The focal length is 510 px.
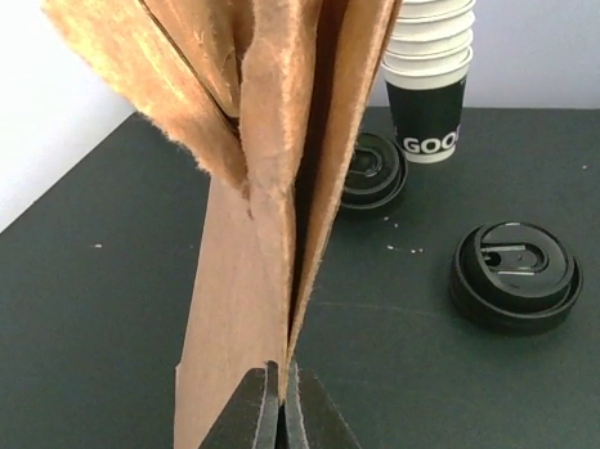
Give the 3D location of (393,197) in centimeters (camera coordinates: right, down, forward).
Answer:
(8.7, -2.6, 48.0)

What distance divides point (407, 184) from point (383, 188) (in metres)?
0.07

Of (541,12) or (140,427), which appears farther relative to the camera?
(541,12)

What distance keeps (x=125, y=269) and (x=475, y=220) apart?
342 mm

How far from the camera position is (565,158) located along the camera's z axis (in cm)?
51.7

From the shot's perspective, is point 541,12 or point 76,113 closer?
point 541,12

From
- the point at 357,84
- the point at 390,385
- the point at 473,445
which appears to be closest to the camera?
the point at 357,84

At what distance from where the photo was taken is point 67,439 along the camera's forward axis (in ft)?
1.20

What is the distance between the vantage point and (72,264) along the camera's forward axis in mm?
522

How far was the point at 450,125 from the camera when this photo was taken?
0.52 metres

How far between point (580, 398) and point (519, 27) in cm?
44.8

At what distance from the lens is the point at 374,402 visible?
1.146 feet

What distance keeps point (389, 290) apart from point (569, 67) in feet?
1.30

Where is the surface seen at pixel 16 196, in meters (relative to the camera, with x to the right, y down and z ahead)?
(-0.370, -0.037, 0.638)

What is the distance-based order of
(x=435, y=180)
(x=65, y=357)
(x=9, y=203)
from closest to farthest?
(x=65, y=357) → (x=435, y=180) → (x=9, y=203)

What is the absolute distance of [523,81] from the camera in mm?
641

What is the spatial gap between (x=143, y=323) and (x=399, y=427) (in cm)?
23.5

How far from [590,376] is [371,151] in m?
0.26

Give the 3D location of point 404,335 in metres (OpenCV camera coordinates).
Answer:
(0.079, 0.084, 0.387)

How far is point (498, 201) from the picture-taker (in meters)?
0.48

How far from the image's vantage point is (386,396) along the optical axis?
351 mm

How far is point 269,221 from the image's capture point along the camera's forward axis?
8.2 centimetres

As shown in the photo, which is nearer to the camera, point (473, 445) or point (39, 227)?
point (473, 445)
